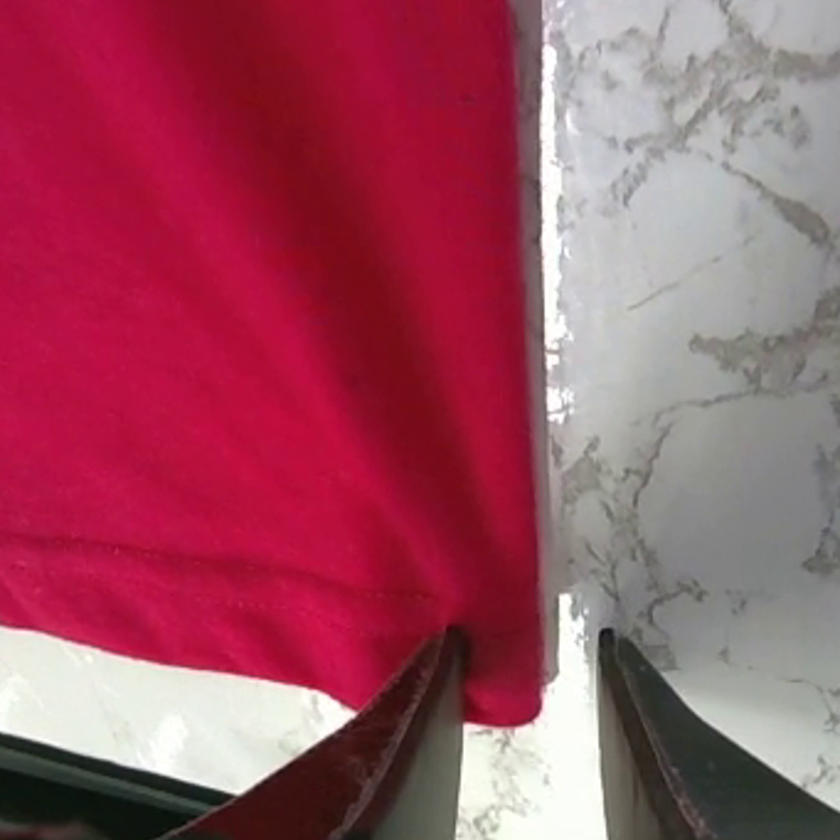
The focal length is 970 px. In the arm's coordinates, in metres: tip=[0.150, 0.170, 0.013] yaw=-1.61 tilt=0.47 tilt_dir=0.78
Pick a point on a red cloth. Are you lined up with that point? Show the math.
Red cloth: at (141, 220)
Spot straight below the gripper: (534, 647)
Error right in the image ≈ -0.057 m
Error up in the image ≈ 0.063 m
Image right, in the arm's axes = (cos(yaw), sin(yaw)) = (cos(-1.61), sin(-1.61)) = (-0.039, -0.999)
Image up, in the arm's axes = (-sin(yaw), cos(yaw)) = (0.999, -0.039)
Move = error right · image right + error up · image up = -0.057 · (-0.039, -0.999) + 0.063 · (0.999, -0.039) = (0.065, 0.054) m
New position = tip + move = (0.150, 0.170) + (0.065, 0.054) = (0.215, 0.224) m
Length of the move = √(0.065² + 0.054²) = 0.085 m
Lined up (within 0.02 m)? 0.085 ≥ 0.02, so no
